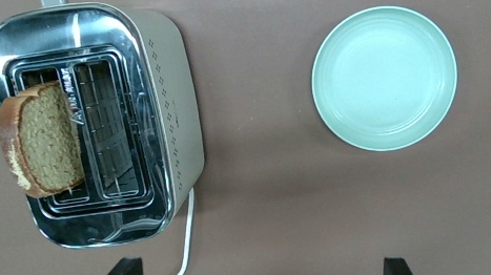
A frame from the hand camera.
Cam view up-or-down from the tool axis for the pale green plate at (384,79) = Up
the pale green plate horizontal side vs hand = Right
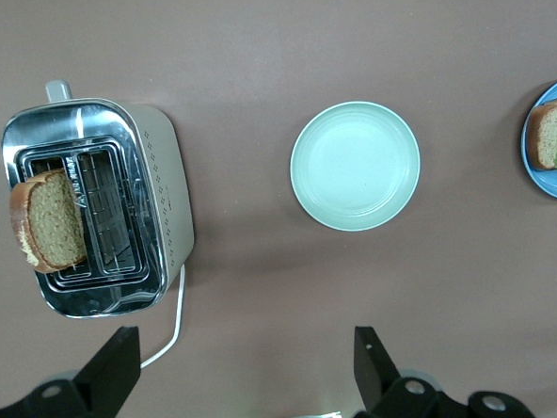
Cam view up-or-down from the tool axis for the pale green plate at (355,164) = Up
the toaster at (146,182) horizontal side vs hand = Left
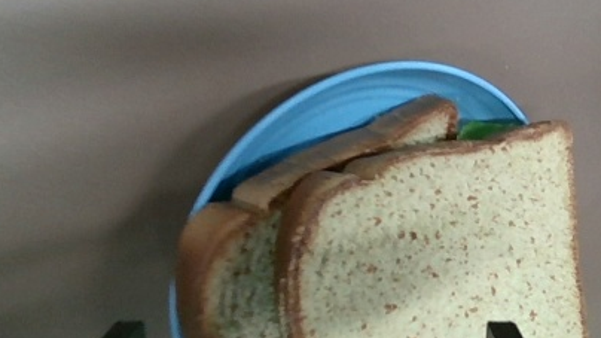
Cam view up-or-down from the tool axis for the blue plate at (320,109) = Up
the sandwich at (432,273) horizontal side vs hand = Right
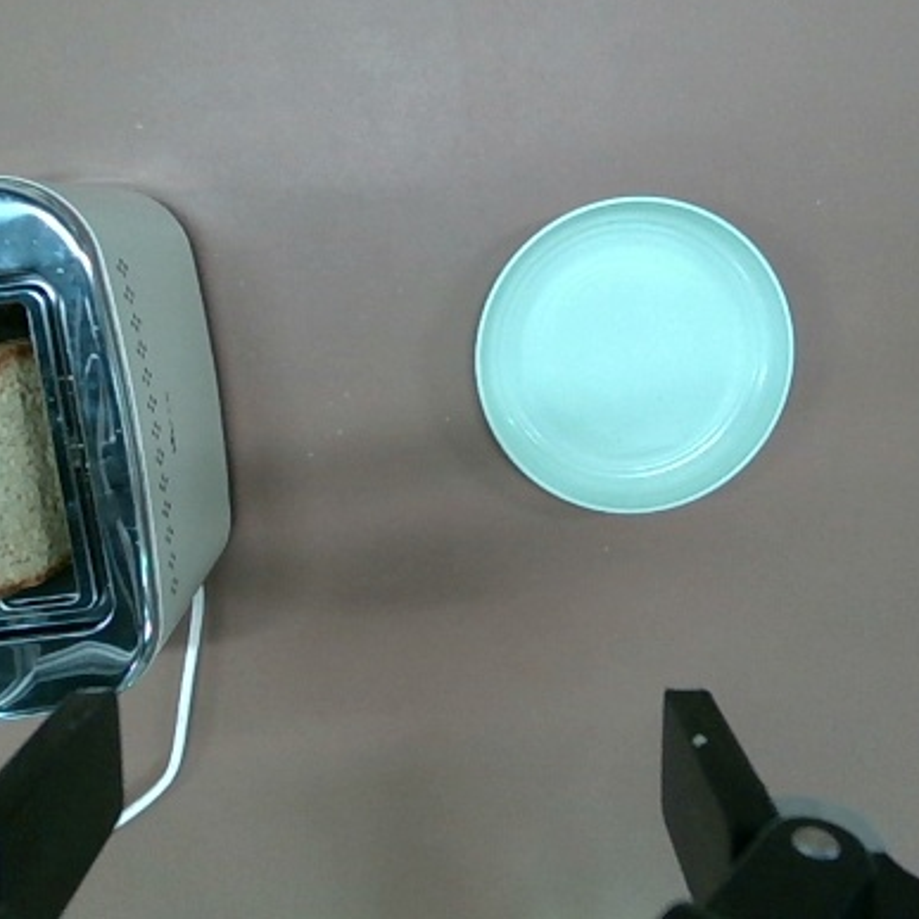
Cam view up-or-down from the tool axis for the toaster = Up
the toaster horizontal side vs hand = Left
